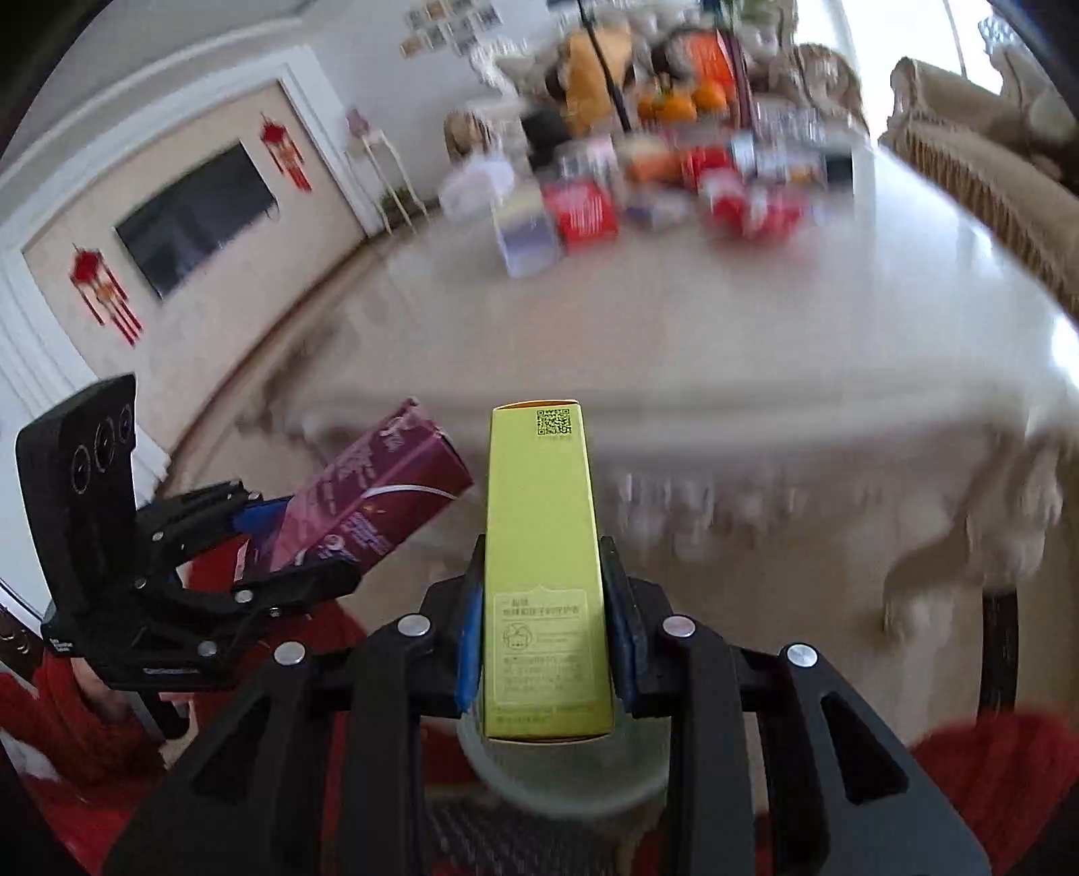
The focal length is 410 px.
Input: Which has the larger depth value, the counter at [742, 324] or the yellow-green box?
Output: the counter
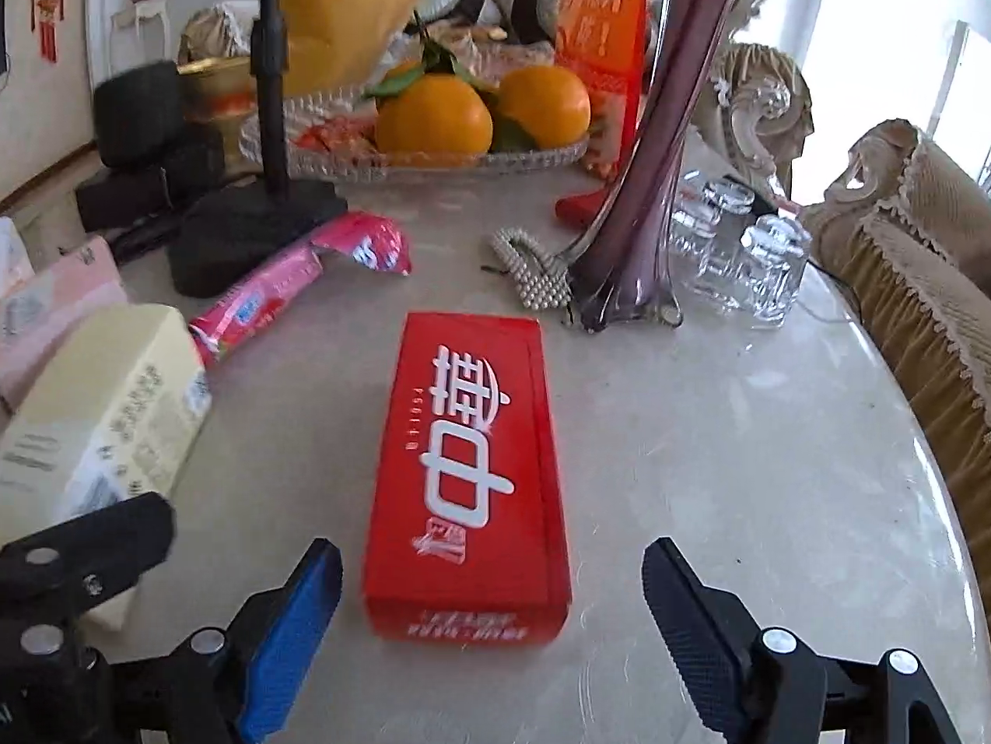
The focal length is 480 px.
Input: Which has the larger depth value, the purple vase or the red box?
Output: the purple vase
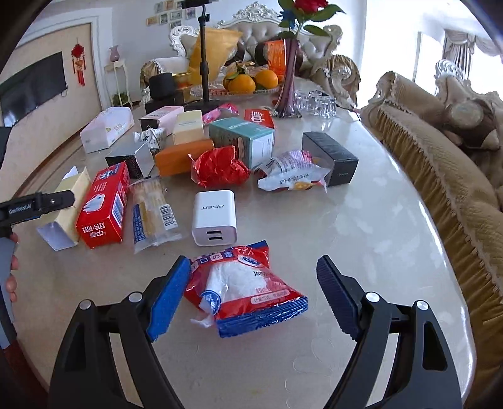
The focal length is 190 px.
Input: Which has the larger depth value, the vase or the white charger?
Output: the vase
